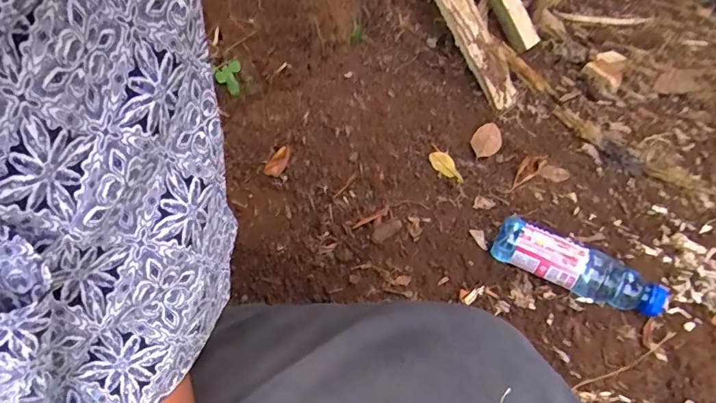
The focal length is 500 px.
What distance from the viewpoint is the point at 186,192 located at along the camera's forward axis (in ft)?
0.664

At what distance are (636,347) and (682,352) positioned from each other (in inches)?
2.63

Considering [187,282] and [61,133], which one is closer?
[61,133]

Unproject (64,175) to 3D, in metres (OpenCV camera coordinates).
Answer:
(-0.099, -0.009, 0.167)

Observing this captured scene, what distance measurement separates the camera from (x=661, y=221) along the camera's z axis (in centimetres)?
89.8

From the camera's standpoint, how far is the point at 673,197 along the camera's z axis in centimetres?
97.6

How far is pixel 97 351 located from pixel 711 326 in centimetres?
79.4

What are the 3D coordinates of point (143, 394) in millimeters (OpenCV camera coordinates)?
(-89, 80, 207)

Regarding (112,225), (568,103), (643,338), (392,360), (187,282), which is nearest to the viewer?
(112,225)

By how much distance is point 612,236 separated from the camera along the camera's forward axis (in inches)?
32.58

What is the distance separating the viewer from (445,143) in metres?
0.939

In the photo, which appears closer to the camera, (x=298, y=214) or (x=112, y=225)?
(x=112, y=225)

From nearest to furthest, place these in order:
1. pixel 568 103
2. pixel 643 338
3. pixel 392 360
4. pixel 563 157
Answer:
1. pixel 392 360
2. pixel 643 338
3. pixel 563 157
4. pixel 568 103

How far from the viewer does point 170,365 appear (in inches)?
8.42

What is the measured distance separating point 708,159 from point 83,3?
140.9cm

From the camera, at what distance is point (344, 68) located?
3.238ft

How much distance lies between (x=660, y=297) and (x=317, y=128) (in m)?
0.575

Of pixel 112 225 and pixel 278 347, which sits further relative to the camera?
pixel 278 347

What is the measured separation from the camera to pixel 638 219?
2.947 ft

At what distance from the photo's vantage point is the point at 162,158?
7.56 inches

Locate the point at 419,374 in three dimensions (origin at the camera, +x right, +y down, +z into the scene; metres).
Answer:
(0.035, 0.100, 0.287)

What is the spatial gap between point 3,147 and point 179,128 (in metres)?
0.060

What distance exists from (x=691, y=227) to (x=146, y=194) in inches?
38.88
